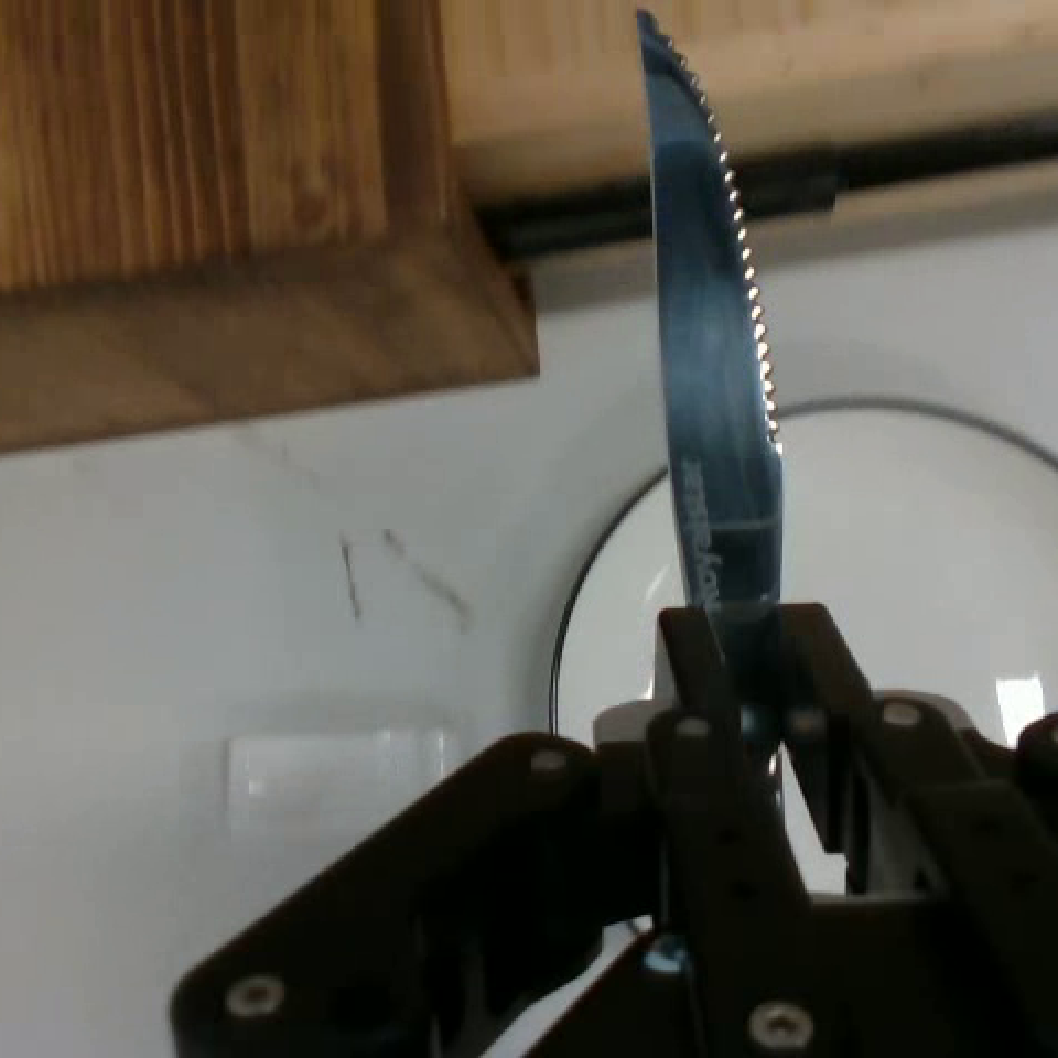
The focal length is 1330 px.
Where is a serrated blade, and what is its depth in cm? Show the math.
Position in the image: (717, 375)
Endpoints: (660, 338), (765, 329)
Apparent span = sqrt((765 - 660)^2 + (338 - 329)^2) = 105 px
Physical span ≈ 1.5 cm
Distance = focal length * physical span / apparent span = 1330 * 1.5 / 105 = 19.0 cm
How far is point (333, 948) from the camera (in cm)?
11.1
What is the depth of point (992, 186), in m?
0.40
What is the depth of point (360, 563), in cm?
45.2
